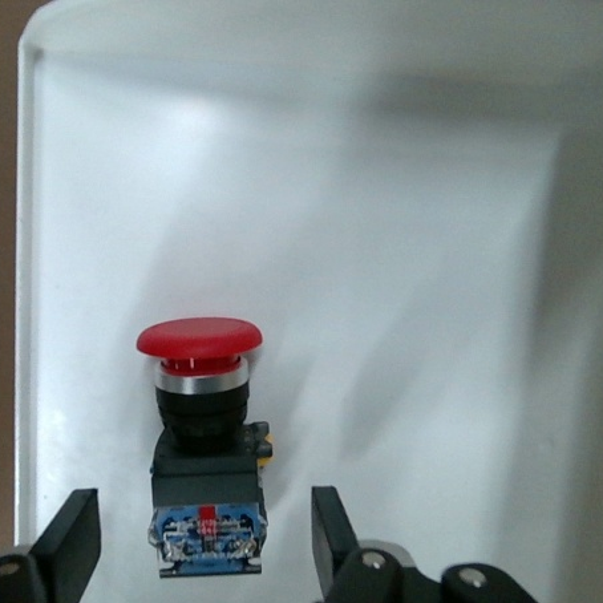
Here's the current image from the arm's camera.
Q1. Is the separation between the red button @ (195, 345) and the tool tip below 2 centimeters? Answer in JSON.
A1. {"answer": false}

